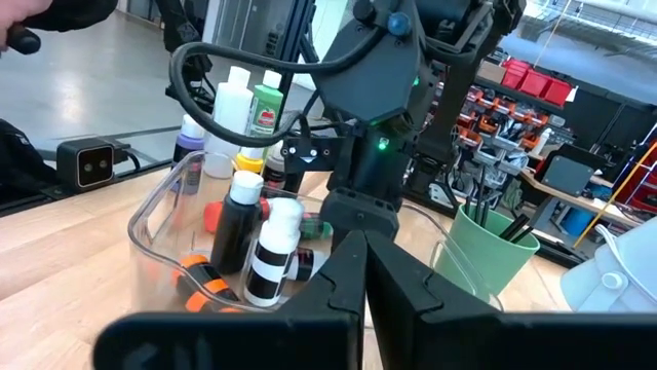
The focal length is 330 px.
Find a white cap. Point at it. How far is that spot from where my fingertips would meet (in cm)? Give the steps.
Where the fingertips would meet: pixel (362, 243), depth ~ 10.9 cm
White cap: pixel (247, 183), depth ~ 29.8 cm
Ahead = object depth - fingertip depth = 29.8 - 10.9 = 18.9 cm
Right of the fingertips ~ -8.4 cm
Down from the fingertips ~ -2.1 cm
Straight-line distance = sqrt(ahead**2 + right**2 + down**2) = sqrt(18.9**2 + (-8.4)**2 + (-2.1)**2) = 20.8 cm
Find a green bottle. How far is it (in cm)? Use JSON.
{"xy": [268, 97], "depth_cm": 54.4}
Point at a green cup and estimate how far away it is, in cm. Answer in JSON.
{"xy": [498, 257], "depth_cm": 32.4}
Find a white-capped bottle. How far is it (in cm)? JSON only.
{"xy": [233, 98], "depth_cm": 46.3}
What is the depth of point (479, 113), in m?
2.063
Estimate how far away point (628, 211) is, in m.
2.000
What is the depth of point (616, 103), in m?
3.367
